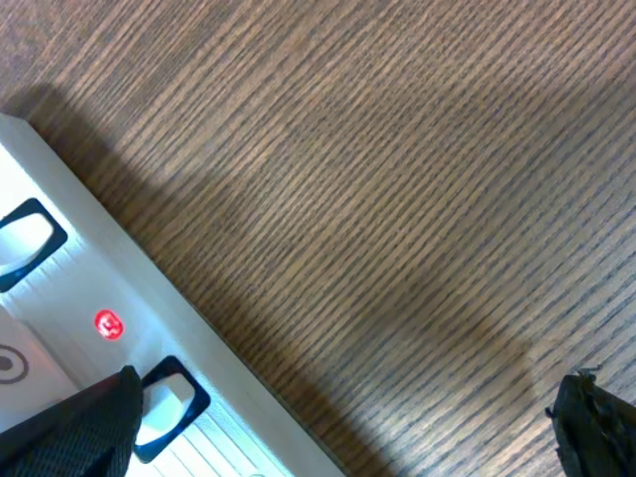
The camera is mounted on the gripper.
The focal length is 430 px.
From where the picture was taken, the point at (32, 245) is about 111 millimetres away.
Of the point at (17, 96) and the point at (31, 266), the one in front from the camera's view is the point at (31, 266).
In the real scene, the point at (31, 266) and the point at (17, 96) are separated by 64 millimetres, point to point.
